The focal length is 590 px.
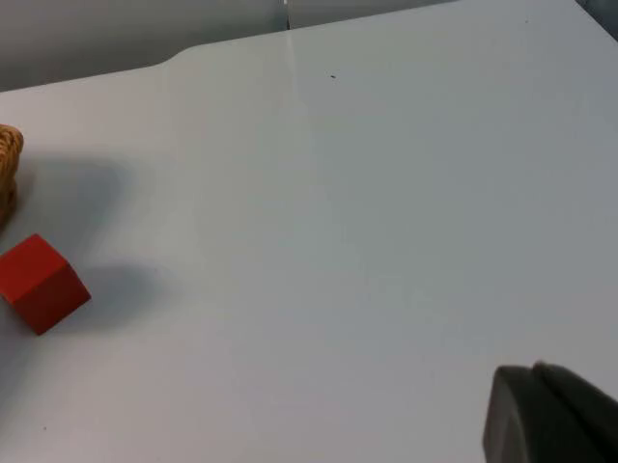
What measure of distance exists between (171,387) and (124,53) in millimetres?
491

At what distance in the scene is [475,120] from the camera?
1.973 feet

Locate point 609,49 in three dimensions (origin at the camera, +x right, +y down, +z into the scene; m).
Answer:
(0.337, -0.222, 0.662)

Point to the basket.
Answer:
(8, 159)

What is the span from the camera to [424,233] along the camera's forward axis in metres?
0.510

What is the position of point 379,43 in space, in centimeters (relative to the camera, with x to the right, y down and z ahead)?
(8.5, -24.5, 70.6)

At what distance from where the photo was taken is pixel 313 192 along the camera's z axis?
1.814 feet

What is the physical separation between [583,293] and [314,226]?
0.736ft

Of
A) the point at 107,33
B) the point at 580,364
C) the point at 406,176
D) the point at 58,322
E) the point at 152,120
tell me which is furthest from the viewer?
the point at 107,33

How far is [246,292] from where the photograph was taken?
483 mm

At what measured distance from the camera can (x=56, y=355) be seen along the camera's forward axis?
1.504ft

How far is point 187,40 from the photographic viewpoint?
75.2 centimetres

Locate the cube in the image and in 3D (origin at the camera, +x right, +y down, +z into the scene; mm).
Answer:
[42,282], at (-201, 26, 448)

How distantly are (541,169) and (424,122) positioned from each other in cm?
12.5

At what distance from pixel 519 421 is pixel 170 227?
0.470m

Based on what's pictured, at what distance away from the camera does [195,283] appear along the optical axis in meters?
0.494

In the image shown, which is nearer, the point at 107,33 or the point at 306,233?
the point at 306,233

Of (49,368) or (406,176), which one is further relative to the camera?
(406,176)

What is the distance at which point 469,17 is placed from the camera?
0.727 m
